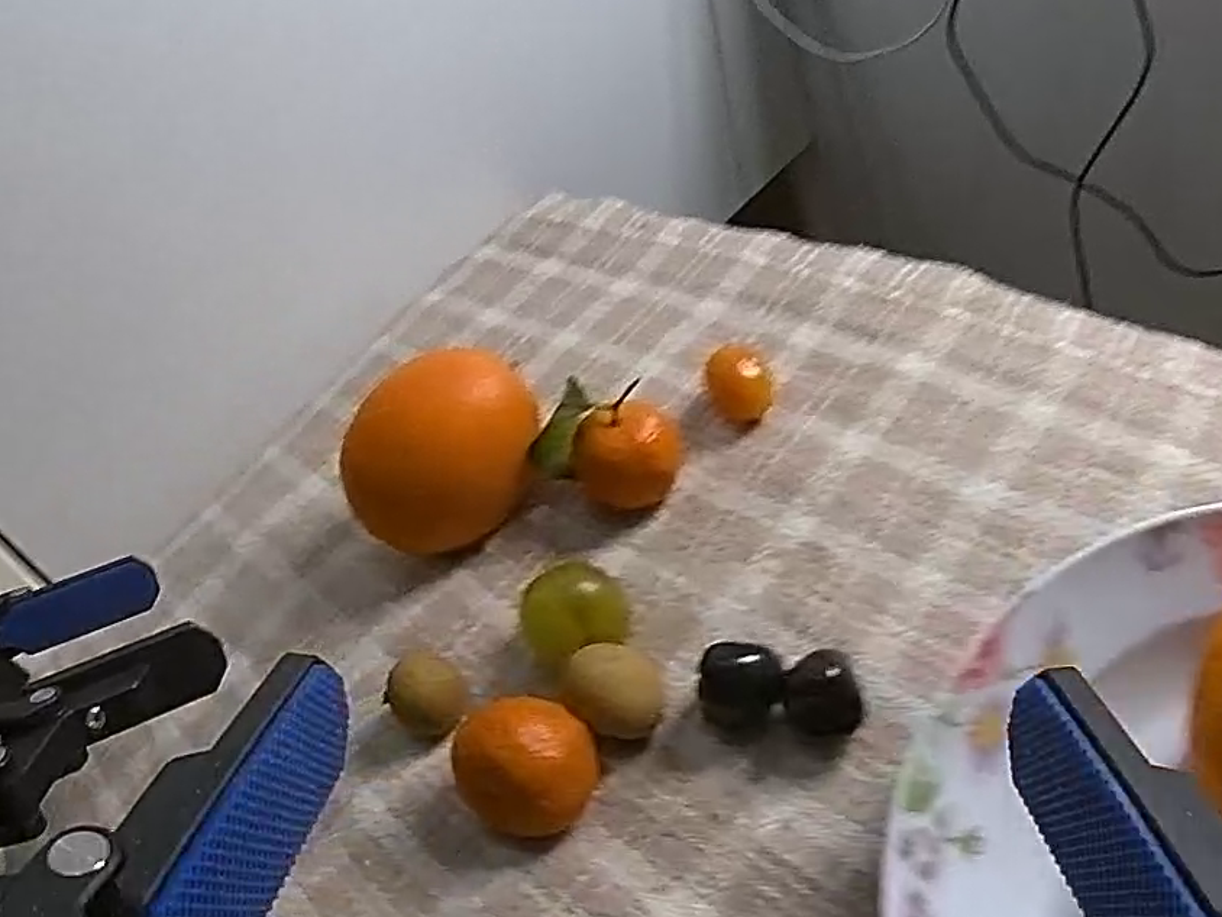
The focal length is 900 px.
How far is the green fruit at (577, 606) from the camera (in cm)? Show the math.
True size ≈ 3.3 cm
Opposite edges: (520, 628), (623, 590)
Size in pixels = sqrt((623 - 520)^2 + (628 - 590)^2) = 110 px
Distance = focal length * true size / size in pixels = 900 * 3.3 / 110 = 27.0 cm
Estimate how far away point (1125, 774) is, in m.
0.08
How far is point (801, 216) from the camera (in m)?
0.77
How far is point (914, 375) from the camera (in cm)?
31.3
